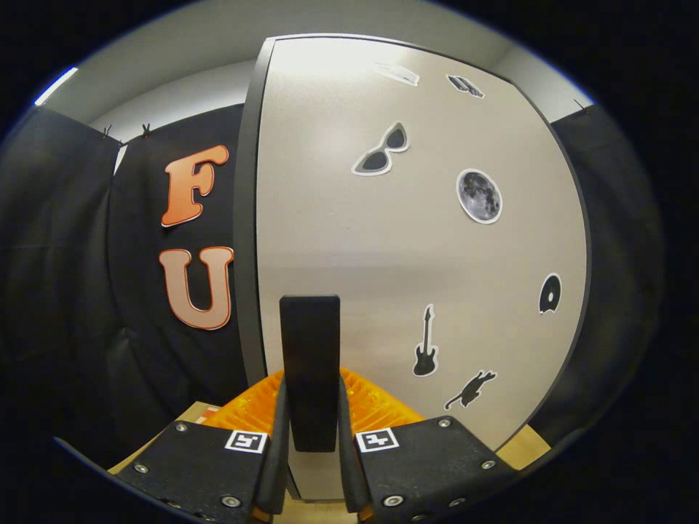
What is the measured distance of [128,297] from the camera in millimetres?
563

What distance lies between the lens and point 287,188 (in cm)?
14.1

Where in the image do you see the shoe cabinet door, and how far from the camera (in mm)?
(395,247), 148 mm

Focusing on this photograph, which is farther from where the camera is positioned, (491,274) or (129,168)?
(129,168)

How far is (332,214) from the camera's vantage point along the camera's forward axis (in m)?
0.144

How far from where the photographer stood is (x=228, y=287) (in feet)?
1.987

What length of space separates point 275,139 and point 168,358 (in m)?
0.897

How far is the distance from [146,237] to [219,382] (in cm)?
63.7

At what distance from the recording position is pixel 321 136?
142mm

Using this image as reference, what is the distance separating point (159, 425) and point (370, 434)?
1.108 metres

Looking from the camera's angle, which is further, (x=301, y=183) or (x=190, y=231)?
(x=190, y=231)

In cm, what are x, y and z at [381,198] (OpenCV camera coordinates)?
(2.1, -4.6, 14.7)

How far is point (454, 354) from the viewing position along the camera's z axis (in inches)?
6.08

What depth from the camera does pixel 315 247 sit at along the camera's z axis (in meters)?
0.143

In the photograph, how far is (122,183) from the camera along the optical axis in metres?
0.579

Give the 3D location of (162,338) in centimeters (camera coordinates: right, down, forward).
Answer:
(-64.2, 30.8, 60.4)

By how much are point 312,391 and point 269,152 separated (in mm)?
171

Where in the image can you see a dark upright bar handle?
[310, 349]

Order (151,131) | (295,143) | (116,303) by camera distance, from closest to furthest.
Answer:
(295,143), (116,303), (151,131)
